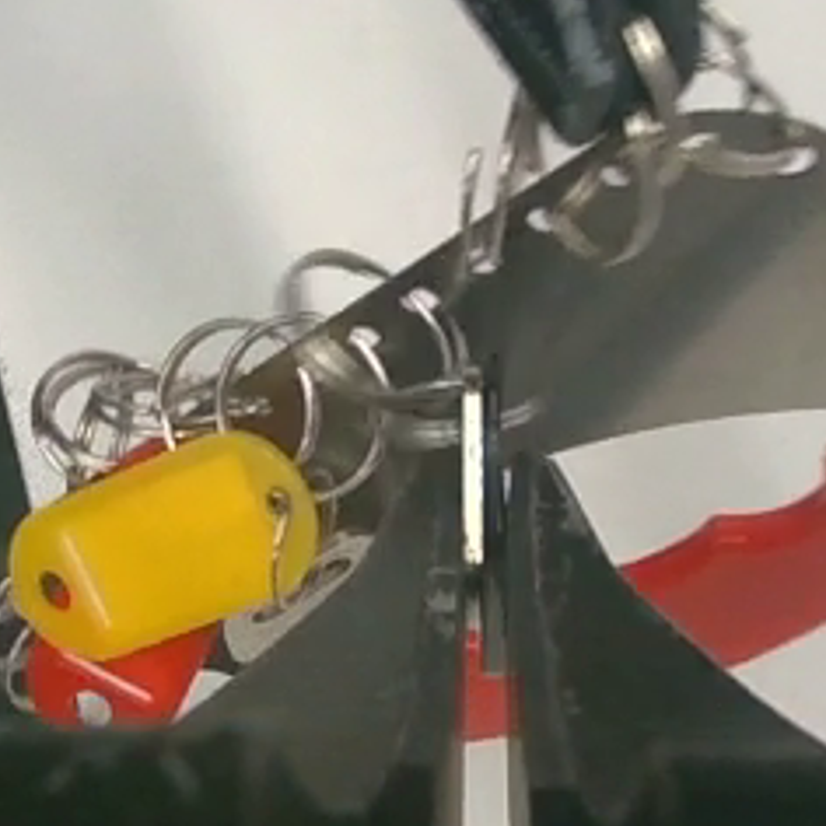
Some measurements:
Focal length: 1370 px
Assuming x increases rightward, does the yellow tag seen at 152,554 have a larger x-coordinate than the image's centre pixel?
no
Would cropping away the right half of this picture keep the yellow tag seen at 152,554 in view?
yes
